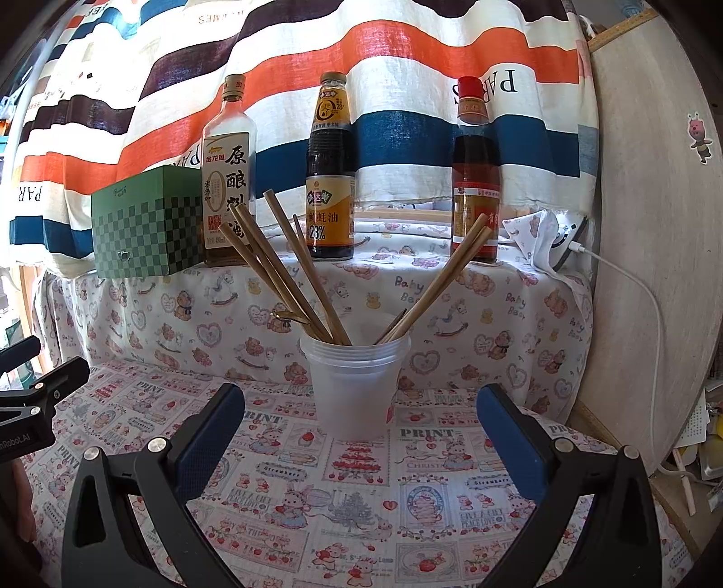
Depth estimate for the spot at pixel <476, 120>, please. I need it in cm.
Roughly 27.2 centimetres from the viewpoint.

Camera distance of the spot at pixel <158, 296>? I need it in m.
About 0.295 metres from the camera.

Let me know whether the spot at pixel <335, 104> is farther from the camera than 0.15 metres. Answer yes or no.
yes

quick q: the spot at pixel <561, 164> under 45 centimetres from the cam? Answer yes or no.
yes

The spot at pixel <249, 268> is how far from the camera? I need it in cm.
Somewhere near 29.0 centimetres.

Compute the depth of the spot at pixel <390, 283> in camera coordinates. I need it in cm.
Roughly 28.6 centimetres from the viewpoint.

